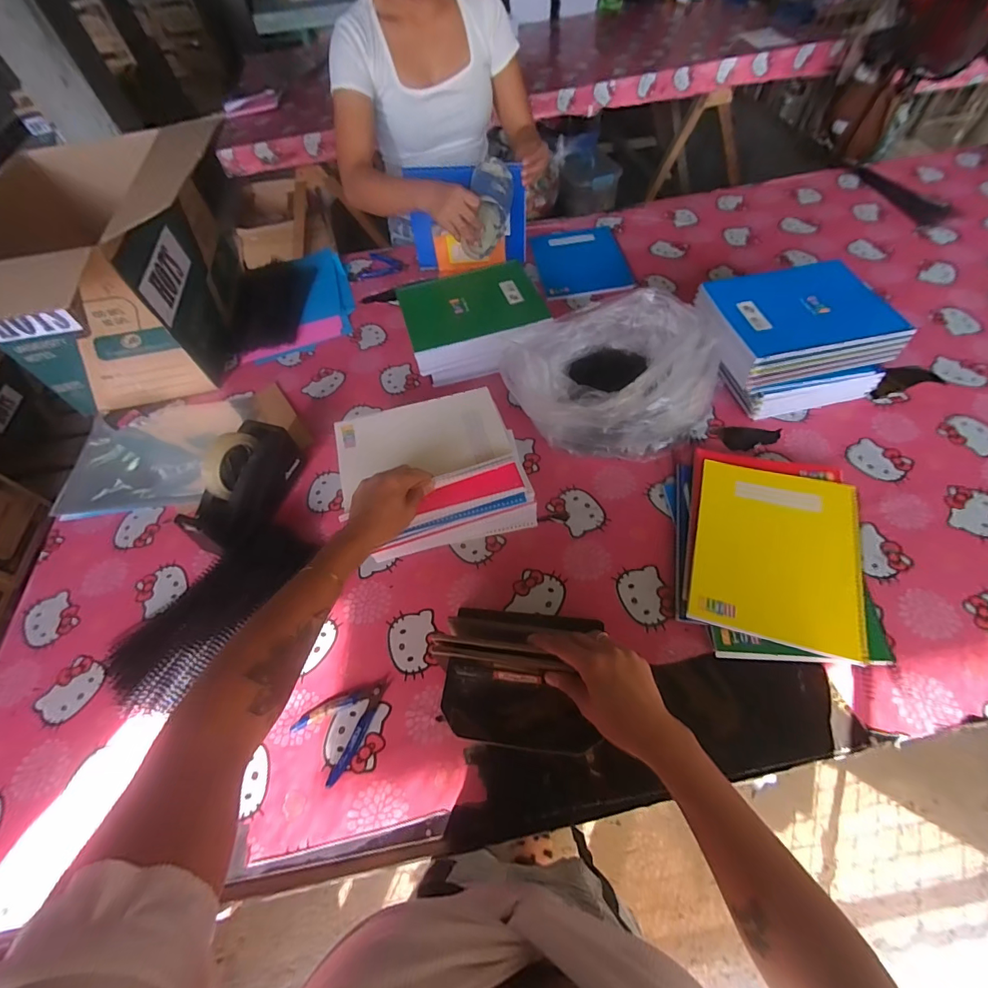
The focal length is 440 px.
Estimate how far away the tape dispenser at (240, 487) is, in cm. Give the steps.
Opposite edges: (275, 424), (208, 550)
Actual size: about 21.7 cm
Apparent size = sqrt((275 - 208)^2 + (550 - 424)^2) = 143 px
Distance from the camera = focal length * actual size / apparent size = 440 * 21.7 / 143 = 66.8 cm
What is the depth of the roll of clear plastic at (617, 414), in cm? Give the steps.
Opposite edges: (500, 374), (718, 374)
Actual size: about 35.5 cm
Apparent size = 718 - 500 = 218 px
Distance from the camera = focal length * actual size / apparent size = 440 * 35.5 / 218 = 71.7 cm
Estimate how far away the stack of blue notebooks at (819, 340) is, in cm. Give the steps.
Opposite edges: (722, 378), (915, 330)
Actual size: about 34.5 cm
Apparent size = sqrt((915 - 722)^2 + (378 - 330)^2) = 199 px
Distance from the camera = focal length * actual size / apparent size = 440 * 34.5 / 199 = 76.3 cm
